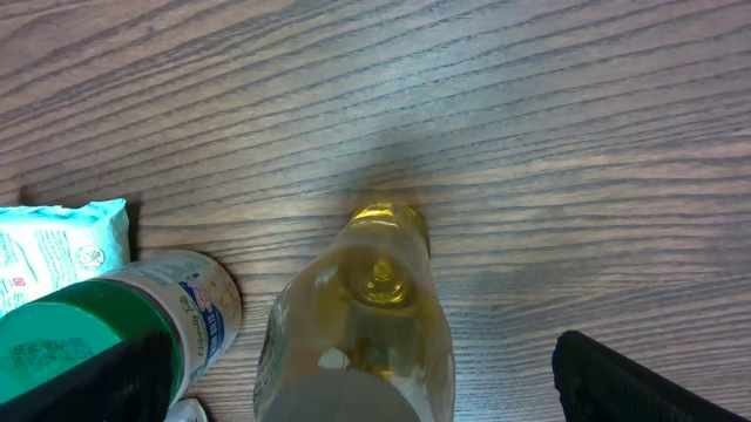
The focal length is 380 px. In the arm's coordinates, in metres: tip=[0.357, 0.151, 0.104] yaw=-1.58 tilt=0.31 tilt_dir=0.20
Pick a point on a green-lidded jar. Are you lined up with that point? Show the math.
Green-lidded jar: at (83, 334)
Going straight down, the gripper lands at: (386, 249)
Error right in the picture ≈ -0.104 m
Error up in the picture ≈ -0.015 m
Picture right, in the arm's axes = (cos(yaw), sin(yaw)) = (cos(-1.58), sin(-1.58)) = (-0.009, -1.000)
Picture up, in the arm's axes = (-sin(yaw), cos(yaw)) = (1.000, -0.009)
Move = error right × picture right + error up × picture up = -0.104 × (-0.009, -1.000) + (-0.015) × (1.000, -0.009) = (-0.014, 0.104) m
Goal = tip + move = (0.357, 0.151) + (-0.014, 0.104) = (0.343, 0.255) m
Length of the move = √((-0.014)² + 0.104²) = 0.105 m
Lined up (within 0.02 m)? 0.105 ≥ 0.02, so no
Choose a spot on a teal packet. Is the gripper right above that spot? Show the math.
Teal packet: at (59, 239)
Going straight down, the gripper lands at: (386, 249)
Error right in the picture ≈ -0.164 m
Error up in the picture ≈ 0.006 m
Picture right, in the arm's axes = (cos(yaw), sin(yaw)) = (cos(-1.58), sin(-1.58)) = (-0.009, -1.000)
Picture up, in the arm's axes = (-sin(yaw), cos(yaw)) = (1.000, -0.009)
Move = error right × picture right + error up × picture up = -0.164 × (-0.009, -1.000) + 0.006 × (1.000, -0.009) = (0.007, 0.164) m
Goal = tip + move = (0.357, 0.151) + (0.007, 0.164) = (0.364, 0.315) m
Length of the move = √(0.007² + 0.164²) = 0.164 m
Lined up (within 0.02 m)? 0.164 ≥ 0.02, so no
